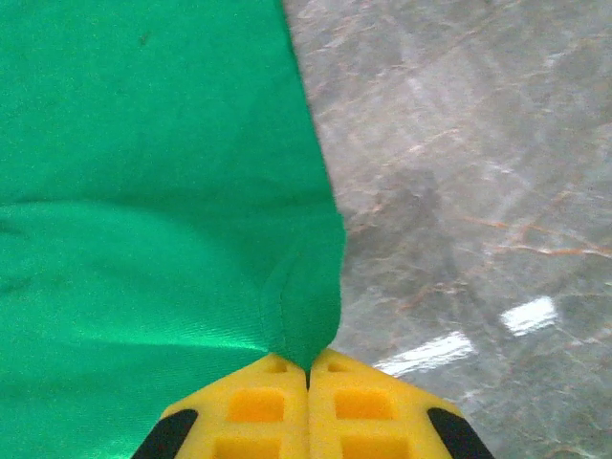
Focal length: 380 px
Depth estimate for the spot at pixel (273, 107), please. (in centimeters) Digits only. 19.6
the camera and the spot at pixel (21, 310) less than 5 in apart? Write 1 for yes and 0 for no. 0
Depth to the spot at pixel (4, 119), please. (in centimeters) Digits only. 23.8
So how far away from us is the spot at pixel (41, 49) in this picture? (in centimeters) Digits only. 22.7
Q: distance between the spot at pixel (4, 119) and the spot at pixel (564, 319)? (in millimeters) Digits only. 340
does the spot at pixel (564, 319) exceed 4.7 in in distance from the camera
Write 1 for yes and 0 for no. 1
